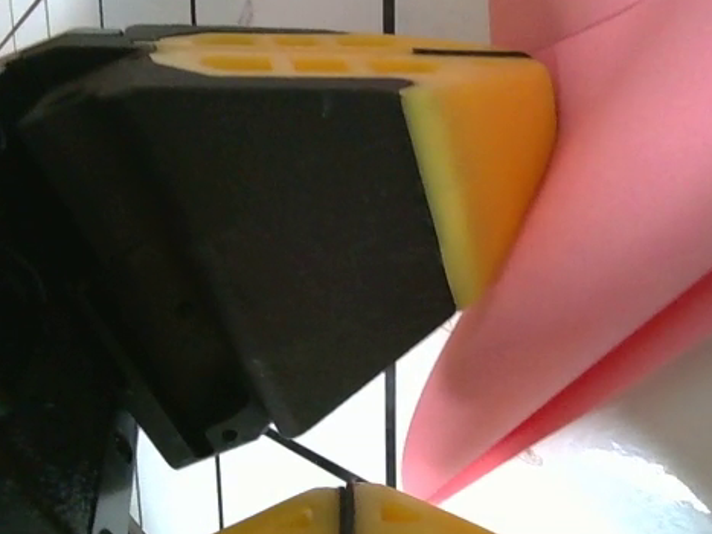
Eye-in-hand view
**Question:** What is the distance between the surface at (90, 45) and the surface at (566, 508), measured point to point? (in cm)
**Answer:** 11.4 centimetres

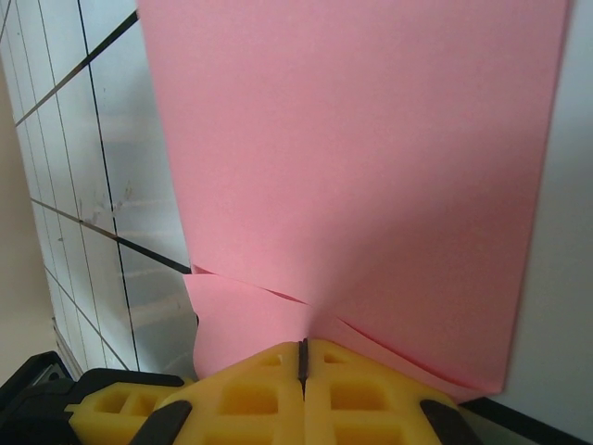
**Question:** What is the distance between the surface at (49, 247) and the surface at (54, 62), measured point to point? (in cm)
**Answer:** 28.1 centimetres

